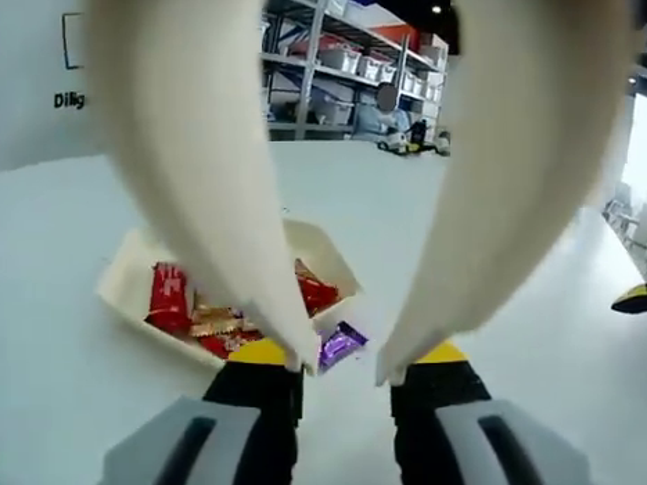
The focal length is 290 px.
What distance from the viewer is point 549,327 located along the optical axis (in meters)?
0.220

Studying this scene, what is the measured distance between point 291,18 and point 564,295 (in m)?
3.121

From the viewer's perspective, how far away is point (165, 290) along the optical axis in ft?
0.629

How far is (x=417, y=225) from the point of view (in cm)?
43.6

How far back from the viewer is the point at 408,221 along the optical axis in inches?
17.51

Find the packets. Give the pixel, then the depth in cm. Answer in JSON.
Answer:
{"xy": [194, 312], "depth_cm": 18.1}

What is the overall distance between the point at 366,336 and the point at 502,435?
17.0cm

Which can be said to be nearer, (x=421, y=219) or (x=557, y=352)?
(x=557, y=352)

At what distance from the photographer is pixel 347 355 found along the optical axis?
0.627ft

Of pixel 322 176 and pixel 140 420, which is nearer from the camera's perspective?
pixel 140 420

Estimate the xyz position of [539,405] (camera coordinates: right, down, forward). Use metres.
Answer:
(0.148, 0.123, 0.142)

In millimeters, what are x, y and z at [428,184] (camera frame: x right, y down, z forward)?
(266, -143, 698)

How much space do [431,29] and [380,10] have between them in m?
1.247

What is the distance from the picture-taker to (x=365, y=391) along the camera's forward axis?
0.167 metres

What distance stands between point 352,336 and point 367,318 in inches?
1.36

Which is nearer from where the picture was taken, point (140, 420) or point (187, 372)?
point (140, 420)

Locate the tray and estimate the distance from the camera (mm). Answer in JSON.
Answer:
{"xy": [125, 293], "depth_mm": 182}

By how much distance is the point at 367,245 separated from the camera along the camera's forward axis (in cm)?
35.1

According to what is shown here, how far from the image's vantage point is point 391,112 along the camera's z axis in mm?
2289
